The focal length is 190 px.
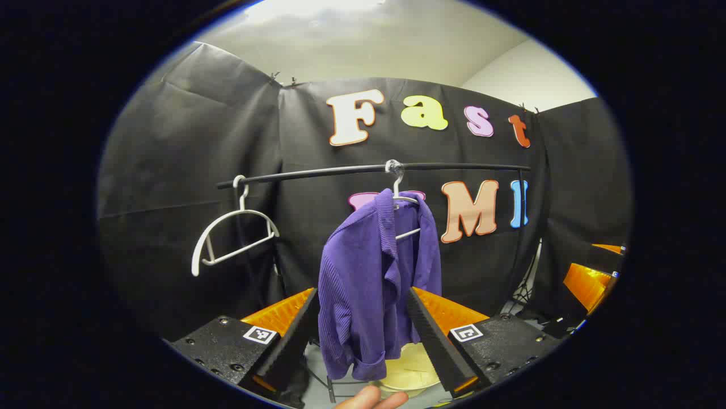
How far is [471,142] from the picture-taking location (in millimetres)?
705

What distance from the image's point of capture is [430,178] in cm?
69.6

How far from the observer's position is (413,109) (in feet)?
2.344

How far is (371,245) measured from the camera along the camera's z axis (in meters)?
0.286

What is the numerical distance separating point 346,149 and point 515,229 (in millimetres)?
936

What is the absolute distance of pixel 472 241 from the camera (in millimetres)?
682

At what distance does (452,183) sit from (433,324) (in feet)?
2.331

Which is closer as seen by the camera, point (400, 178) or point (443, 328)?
point (443, 328)

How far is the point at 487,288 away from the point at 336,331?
0.831 m

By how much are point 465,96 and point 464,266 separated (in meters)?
1.014

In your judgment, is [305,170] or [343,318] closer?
[343,318]

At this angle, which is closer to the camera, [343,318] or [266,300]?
[343,318]

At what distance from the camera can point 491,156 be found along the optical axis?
2.301 feet

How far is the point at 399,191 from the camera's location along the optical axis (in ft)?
2.282

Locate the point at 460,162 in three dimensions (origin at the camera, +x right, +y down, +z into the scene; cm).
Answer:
(43.7, -22.5, 70.0)

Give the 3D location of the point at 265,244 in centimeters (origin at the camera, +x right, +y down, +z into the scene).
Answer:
(-38.5, 17.0, 63.5)

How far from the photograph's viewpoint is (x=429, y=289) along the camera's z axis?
0.421m
